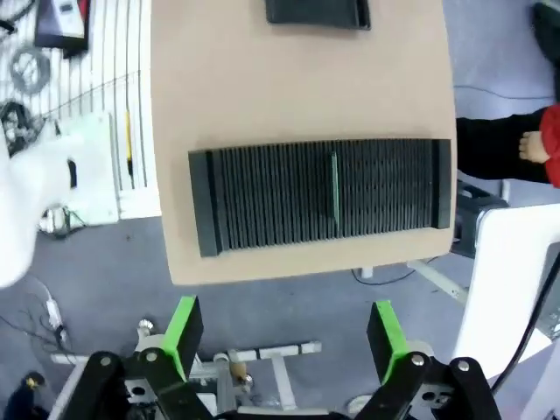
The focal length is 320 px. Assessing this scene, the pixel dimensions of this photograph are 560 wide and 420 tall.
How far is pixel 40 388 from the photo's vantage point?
1.521 m

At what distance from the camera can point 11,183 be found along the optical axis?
30.6cm

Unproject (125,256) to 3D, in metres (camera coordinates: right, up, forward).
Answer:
(-0.775, -0.193, 1.429)

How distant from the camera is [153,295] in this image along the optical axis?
58.74 inches

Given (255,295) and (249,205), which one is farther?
(255,295)

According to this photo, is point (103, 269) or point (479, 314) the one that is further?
point (103, 269)

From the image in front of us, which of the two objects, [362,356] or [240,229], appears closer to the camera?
[240,229]

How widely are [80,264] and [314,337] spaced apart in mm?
1358

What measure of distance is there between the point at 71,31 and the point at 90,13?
0.092m

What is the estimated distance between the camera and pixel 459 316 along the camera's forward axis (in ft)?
6.112

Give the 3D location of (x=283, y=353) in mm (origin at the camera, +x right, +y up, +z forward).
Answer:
(16, -750, 1633)

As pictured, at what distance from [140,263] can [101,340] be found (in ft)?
1.931

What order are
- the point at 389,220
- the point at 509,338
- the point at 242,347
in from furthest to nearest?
1. the point at 242,347
2. the point at 509,338
3. the point at 389,220

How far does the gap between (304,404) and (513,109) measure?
2387 mm

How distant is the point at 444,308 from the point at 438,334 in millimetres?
213

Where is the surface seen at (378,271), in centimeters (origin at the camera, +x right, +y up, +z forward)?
(54.5, -29.6, 166.3)

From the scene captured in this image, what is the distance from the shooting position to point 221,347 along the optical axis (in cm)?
162.7

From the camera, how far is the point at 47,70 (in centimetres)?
52.7

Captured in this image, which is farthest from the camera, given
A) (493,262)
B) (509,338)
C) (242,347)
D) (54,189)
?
(242,347)

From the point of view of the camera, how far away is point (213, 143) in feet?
1.691

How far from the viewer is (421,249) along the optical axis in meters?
0.623

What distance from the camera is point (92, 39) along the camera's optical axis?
0.546 meters

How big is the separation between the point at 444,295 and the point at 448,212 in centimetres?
151.7
